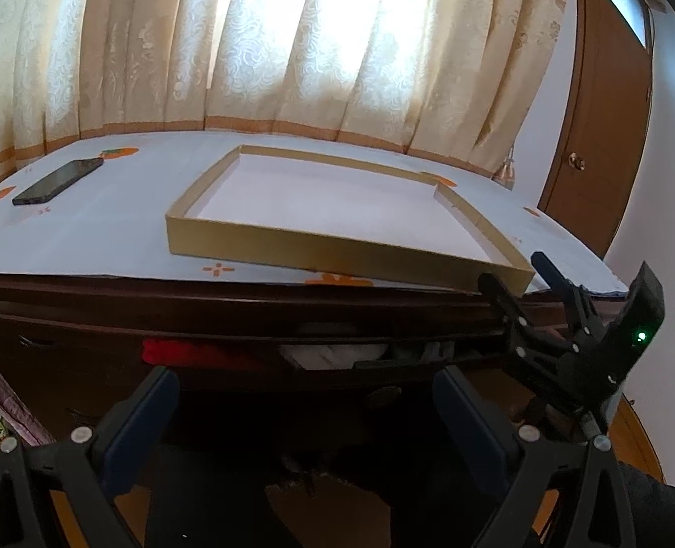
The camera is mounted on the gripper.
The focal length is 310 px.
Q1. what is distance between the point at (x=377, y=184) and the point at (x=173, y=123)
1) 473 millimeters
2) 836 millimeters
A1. 1)

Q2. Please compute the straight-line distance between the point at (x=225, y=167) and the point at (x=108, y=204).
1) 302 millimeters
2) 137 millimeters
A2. 2)

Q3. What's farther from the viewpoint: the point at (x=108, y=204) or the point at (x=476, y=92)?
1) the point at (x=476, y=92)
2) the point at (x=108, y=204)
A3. 1)

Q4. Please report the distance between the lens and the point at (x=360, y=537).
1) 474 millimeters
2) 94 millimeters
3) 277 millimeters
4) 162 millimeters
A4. 1)

